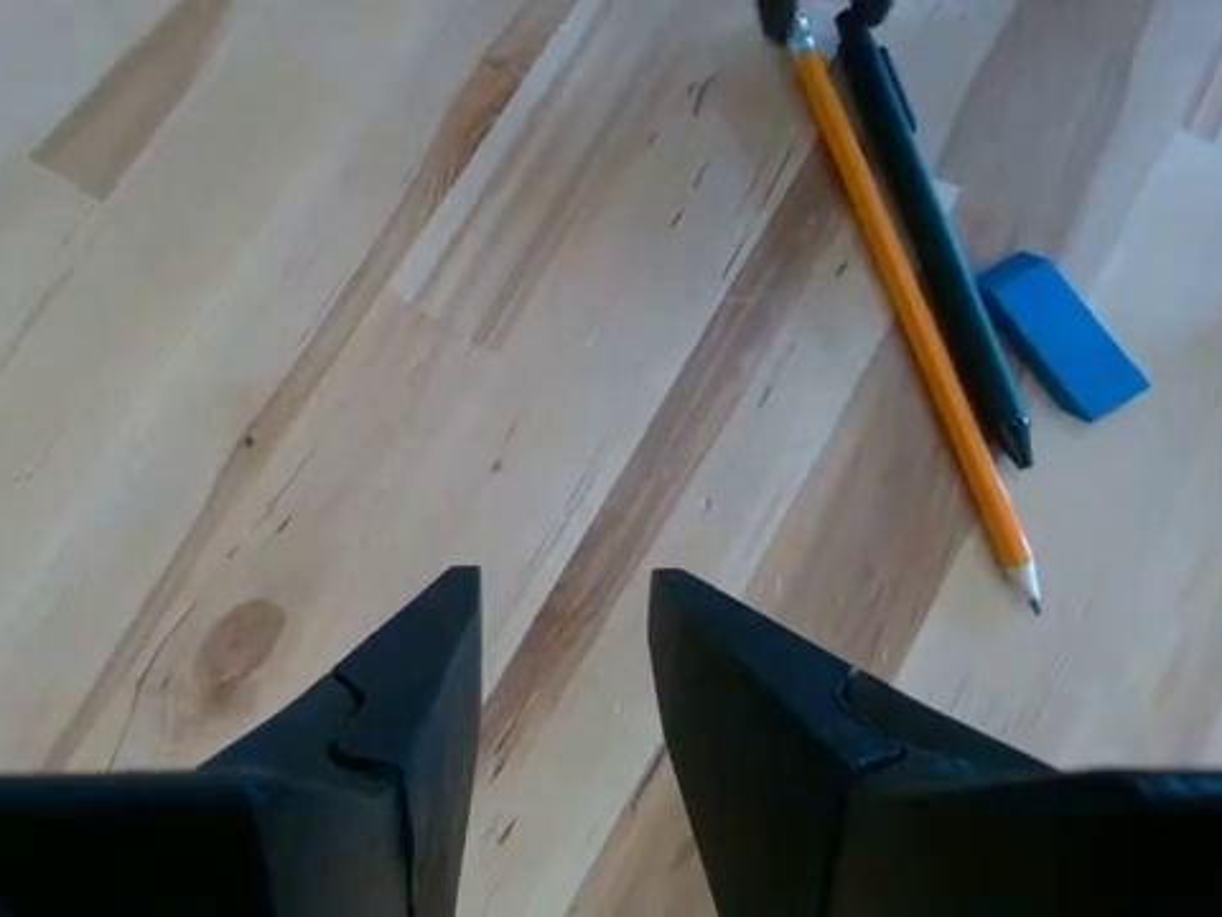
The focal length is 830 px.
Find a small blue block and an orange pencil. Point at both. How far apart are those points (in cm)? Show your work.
Small blue block: at (1050, 327), depth ~ 22.4 cm
Orange pencil: at (953, 408), depth ~ 22.5 cm
Difference across the image ~ 3.4 cm
Depth difference = 22.5 - 22.4 = 0.1 cm
Straight-line distance = sqrt(difference across the image**2 + depth difference**2) = sqrt(3.4**2 + 0.1**2) = 3.4 cm
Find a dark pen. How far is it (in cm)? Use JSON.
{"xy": [869, 67], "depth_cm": 24.5}
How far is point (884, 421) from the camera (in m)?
0.228
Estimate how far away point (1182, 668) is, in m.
0.209
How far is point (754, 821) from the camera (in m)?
0.074
